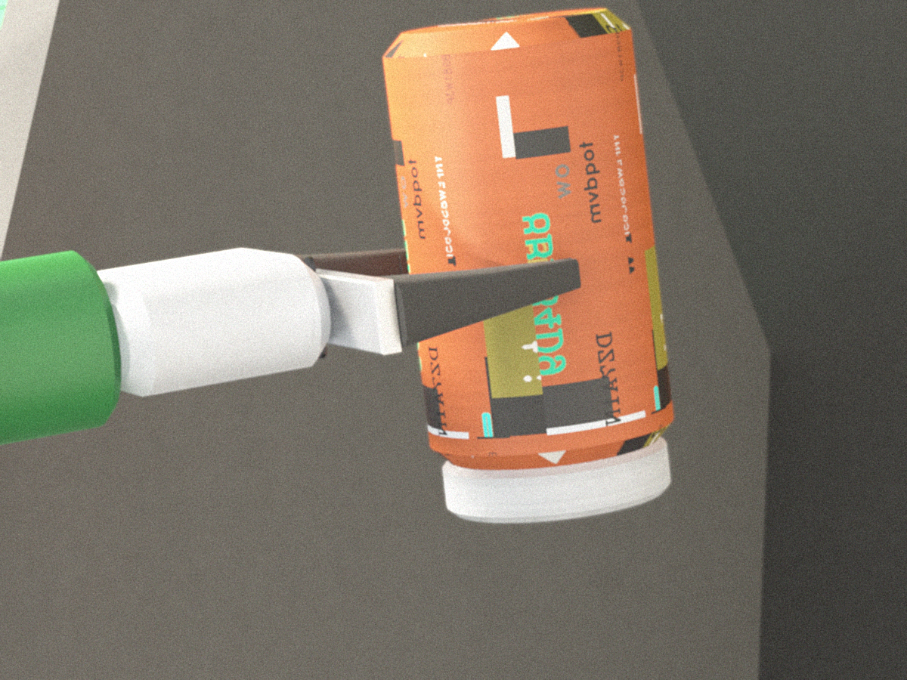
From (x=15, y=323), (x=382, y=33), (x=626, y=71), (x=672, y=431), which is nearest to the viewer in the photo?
(x=15, y=323)

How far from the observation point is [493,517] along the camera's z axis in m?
0.880

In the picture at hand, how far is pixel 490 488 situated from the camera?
0.879 m

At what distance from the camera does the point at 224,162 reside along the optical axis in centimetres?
119.7

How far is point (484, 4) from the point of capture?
156.6 cm

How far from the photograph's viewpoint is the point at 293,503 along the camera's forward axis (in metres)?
1.226

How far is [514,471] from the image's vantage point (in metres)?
0.876

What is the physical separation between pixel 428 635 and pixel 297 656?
164mm

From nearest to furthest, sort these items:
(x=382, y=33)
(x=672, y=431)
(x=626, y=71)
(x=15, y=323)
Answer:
(x=15, y=323), (x=626, y=71), (x=382, y=33), (x=672, y=431)

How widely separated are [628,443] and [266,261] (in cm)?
11.6

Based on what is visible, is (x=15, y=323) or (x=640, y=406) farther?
(x=640, y=406)

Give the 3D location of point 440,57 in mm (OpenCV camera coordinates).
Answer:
(-4, -77, 859)

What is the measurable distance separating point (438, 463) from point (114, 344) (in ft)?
1.947

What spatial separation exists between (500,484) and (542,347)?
0.041 meters

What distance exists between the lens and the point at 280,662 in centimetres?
119.2

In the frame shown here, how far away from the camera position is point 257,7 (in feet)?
4.102

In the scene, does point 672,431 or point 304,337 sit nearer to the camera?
point 304,337

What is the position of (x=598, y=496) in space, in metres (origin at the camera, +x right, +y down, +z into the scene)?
(0.040, 0.043, 0.874)

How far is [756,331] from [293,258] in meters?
1.292

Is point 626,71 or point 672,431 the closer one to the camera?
point 626,71

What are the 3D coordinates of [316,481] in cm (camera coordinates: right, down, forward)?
(-5.4, 5.6, 125.3)

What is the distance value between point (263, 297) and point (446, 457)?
0.090 m

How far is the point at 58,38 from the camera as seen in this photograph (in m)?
1.061
